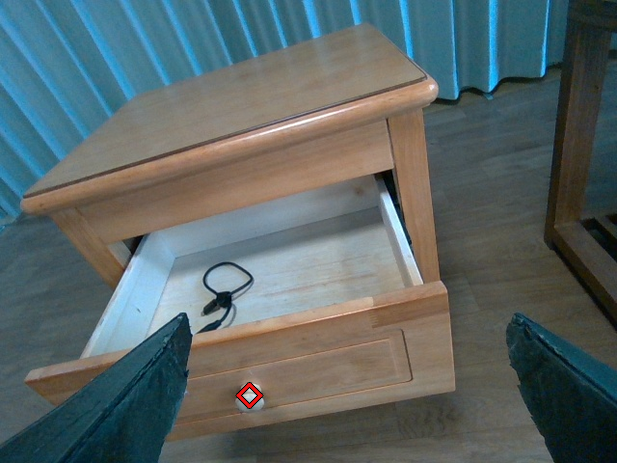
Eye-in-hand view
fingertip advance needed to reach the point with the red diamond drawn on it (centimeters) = 14.2
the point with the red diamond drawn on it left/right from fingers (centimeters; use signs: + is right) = -6.1
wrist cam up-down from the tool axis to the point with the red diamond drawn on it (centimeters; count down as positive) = 21.7
